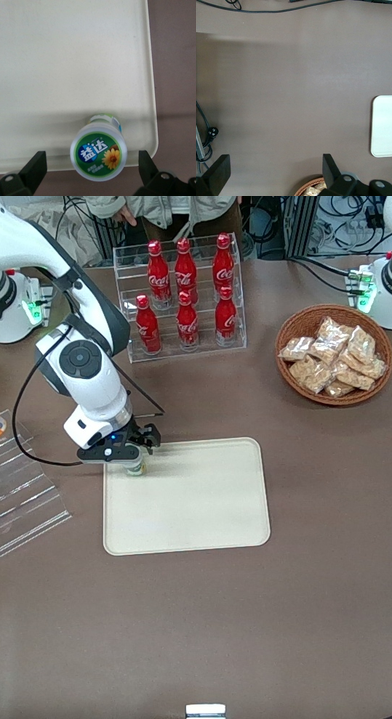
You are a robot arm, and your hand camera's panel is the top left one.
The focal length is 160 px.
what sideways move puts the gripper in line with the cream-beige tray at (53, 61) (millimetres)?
It's 63 mm to the left.
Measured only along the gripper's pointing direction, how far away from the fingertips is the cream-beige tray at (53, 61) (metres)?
About 0.083 m, forward only.
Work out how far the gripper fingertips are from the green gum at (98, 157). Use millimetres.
Approximately 7 mm.
